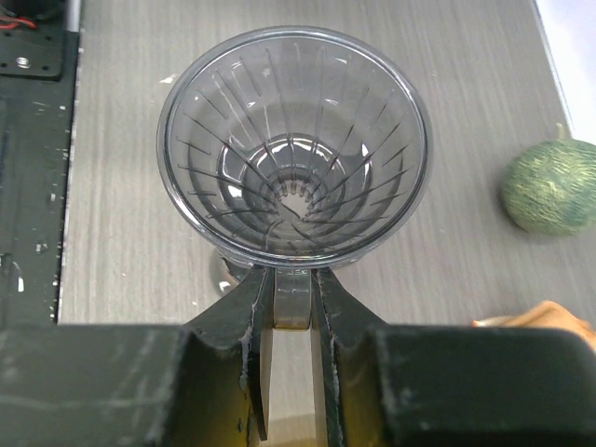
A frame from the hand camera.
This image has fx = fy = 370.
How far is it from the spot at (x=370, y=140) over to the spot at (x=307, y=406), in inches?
About 12.2in.
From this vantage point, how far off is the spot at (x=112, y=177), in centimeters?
39.7cm from the camera.
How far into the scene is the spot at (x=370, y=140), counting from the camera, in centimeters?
Estimated at 16.7cm.
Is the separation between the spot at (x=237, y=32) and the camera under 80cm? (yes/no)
Yes
